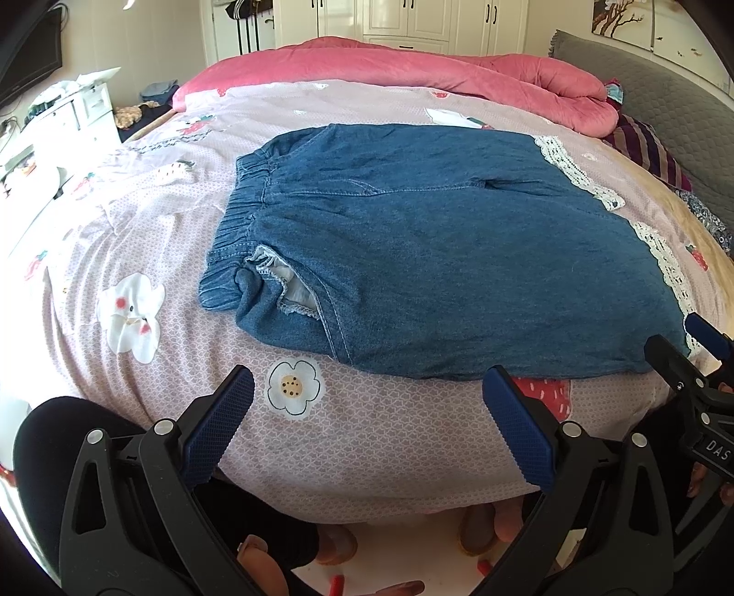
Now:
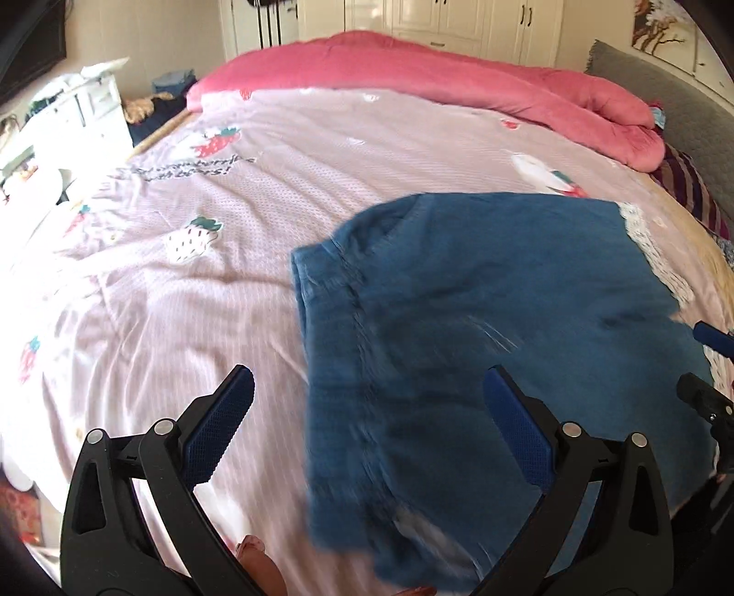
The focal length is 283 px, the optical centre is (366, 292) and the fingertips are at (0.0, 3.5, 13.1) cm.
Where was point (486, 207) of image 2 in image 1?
[384, 131]
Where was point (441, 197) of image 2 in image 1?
[344, 125]
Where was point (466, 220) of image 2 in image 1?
[362, 137]
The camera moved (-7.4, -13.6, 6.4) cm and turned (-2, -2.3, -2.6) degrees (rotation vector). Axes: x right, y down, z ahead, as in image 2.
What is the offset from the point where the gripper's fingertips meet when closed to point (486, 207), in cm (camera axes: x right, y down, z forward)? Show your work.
In image 1: (384, 131)
Lens distortion: too large to triangulate
Estimated depth ≈ 25.8 cm
Right of the camera ≈ 12.1 cm
Down from the camera ≈ -8.6 cm
Offset = (right, down, depth) − fingertips = (12.1, -8.6, 25.8) − (0.0, 3.5, 13.1) = (12.1, -12.1, 12.7) cm
Between the fingers? no
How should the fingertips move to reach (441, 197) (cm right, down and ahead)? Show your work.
In image 1: (344, 125)
Lens distortion: too large to triangulate
Estimated depth ≈ 24.5 cm
Right of the camera ≈ 7.0 cm
Down from the camera ≈ -8.8 cm
Offset = (right, down, depth) − fingertips = (7.0, -8.8, 24.5) − (0.0, 3.5, 13.1) = (7.0, -12.3, 11.4) cm
Between the fingers? no
